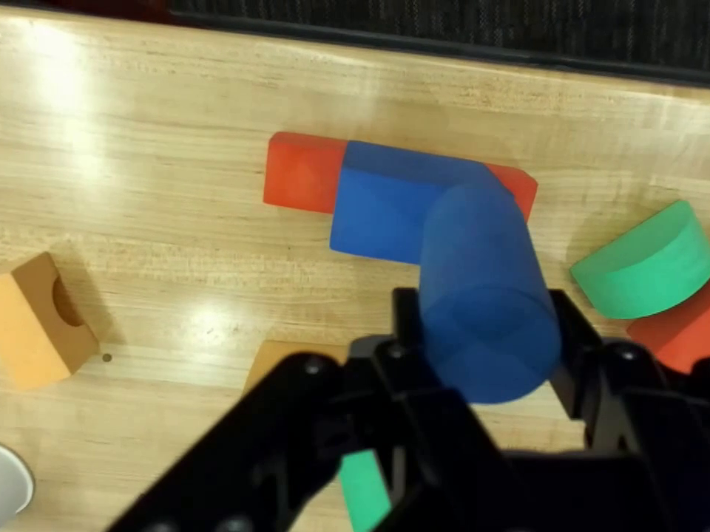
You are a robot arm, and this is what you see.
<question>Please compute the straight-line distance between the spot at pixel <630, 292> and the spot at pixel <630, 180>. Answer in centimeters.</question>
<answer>Best guess: 7.0cm.</answer>
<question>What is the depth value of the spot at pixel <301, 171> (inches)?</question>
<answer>I'd estimate 11.4in.</answer>
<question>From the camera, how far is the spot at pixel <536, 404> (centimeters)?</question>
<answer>38.6cm.</answer>
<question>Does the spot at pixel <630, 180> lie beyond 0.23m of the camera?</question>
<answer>yes</answer>
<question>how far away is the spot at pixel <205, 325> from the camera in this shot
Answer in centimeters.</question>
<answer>Looks like 37.8cm.</answer>
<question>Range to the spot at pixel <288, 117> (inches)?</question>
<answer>It's 12.8in away.</answer>
